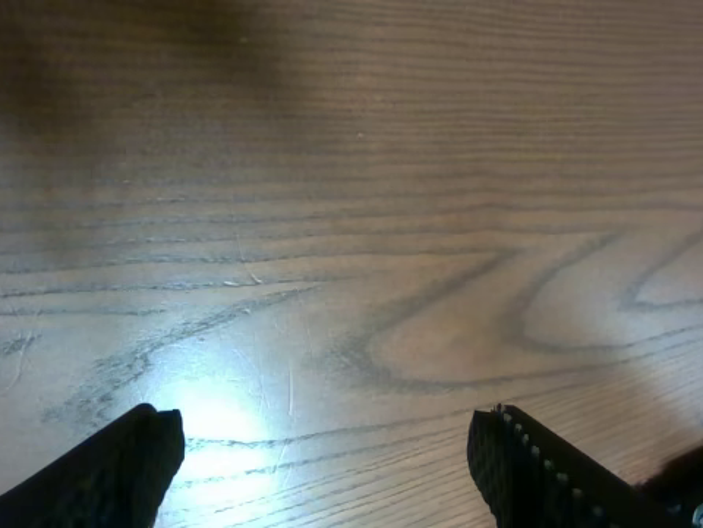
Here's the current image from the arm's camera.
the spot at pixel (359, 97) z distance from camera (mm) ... 196
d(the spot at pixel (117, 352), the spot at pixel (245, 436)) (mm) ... 68
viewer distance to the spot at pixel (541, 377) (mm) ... 287
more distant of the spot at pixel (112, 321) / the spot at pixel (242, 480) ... spot at pixel (242, 480)
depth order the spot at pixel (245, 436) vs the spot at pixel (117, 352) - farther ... spot at pixel (245, 436)
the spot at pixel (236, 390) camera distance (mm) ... 202
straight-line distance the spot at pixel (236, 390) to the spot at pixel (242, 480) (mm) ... 45
